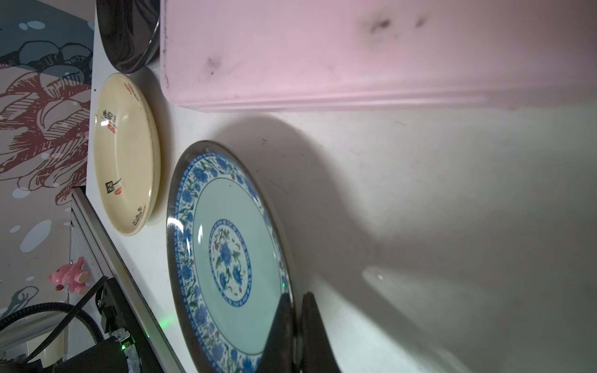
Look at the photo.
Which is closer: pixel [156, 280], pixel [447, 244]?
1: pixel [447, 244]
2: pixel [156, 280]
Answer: 1
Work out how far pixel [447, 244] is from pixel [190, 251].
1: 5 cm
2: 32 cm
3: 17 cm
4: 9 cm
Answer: 3
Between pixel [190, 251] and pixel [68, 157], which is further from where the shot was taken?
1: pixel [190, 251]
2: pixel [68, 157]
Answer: 2
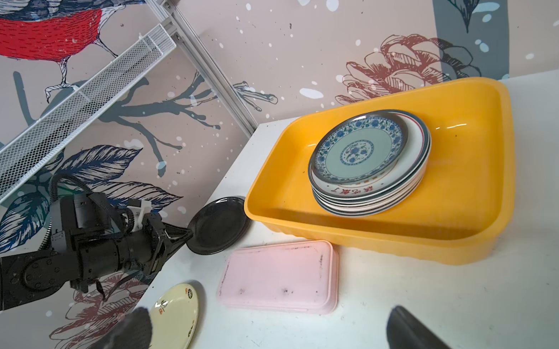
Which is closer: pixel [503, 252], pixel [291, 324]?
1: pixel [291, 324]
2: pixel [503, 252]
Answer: 2
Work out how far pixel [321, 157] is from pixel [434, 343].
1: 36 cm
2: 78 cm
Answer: 1
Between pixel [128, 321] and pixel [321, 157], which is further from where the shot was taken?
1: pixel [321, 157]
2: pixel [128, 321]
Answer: 1
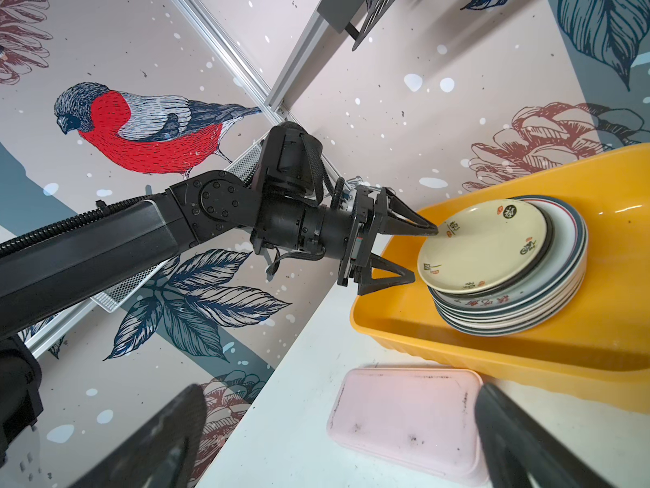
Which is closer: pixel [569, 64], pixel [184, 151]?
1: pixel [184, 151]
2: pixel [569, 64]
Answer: 2
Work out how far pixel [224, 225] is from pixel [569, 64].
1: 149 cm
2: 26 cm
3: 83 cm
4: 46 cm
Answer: 4
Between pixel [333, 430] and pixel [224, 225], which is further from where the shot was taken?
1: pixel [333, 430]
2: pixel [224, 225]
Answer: 1
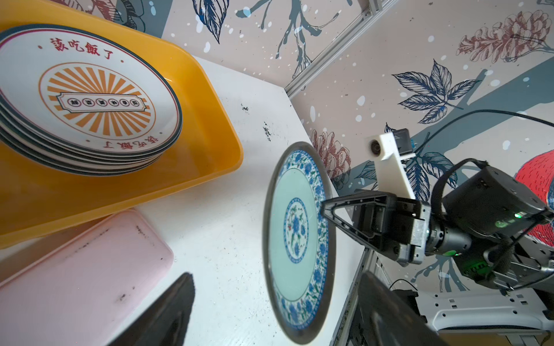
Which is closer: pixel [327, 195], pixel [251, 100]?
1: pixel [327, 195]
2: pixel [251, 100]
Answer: 1
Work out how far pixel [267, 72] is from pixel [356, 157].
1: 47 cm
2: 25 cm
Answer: 1
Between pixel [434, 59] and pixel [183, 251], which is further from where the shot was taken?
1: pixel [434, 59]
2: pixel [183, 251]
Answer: 1
